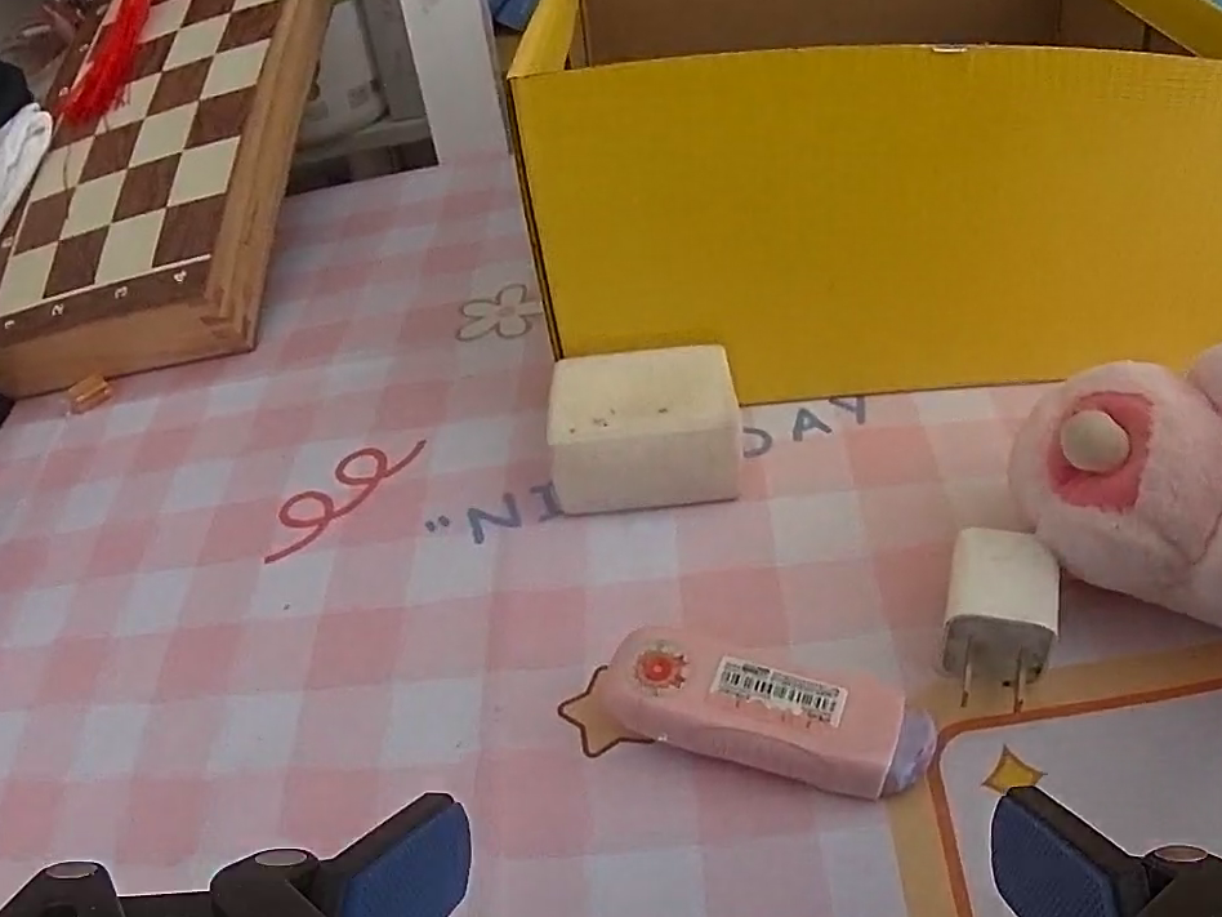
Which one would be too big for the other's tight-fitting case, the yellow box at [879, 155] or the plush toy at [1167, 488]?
the yellow box

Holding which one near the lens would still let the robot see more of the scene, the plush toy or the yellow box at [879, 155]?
the plush toy

